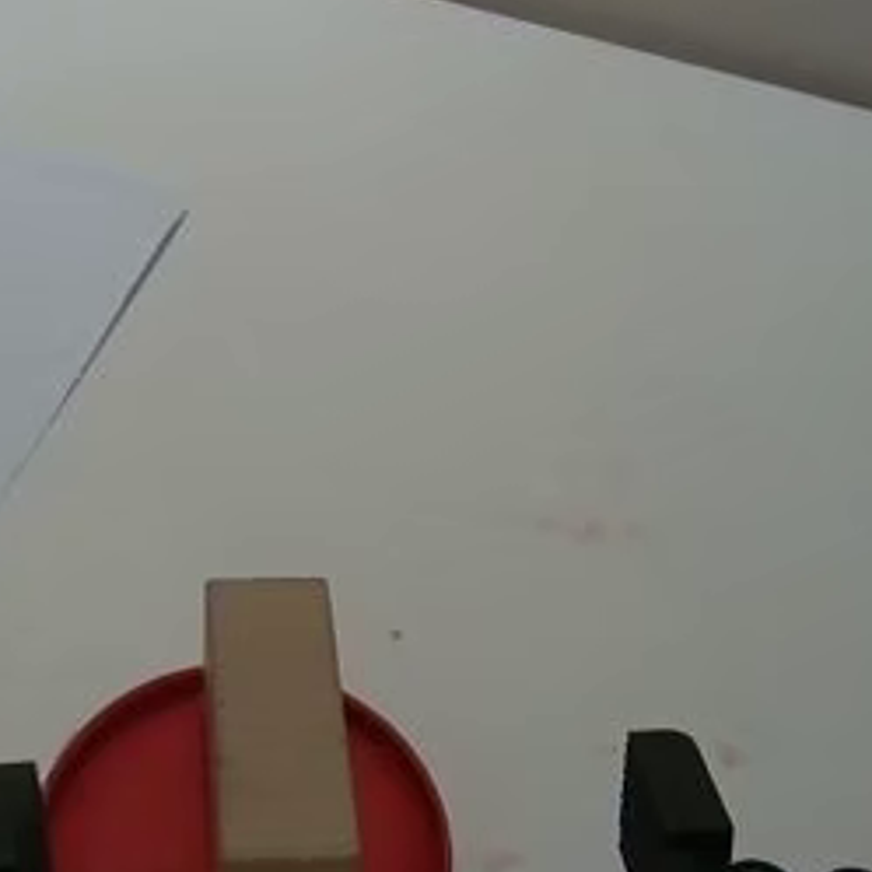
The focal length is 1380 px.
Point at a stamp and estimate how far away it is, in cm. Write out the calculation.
Position in the image: (278, 761)
Opposite edges: (212, 772), (352, 765)
Apparent size = sqrt((352 - 212)^2 + (772 - 765)^2) = 140 px
True size ≈ 2.0 cm
Distance = focal length * true size / apparent size = 1380 * 2.0 / 140 = 19.7 cm
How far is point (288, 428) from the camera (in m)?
0.28
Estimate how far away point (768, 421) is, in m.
0.29
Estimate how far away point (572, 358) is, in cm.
29.4
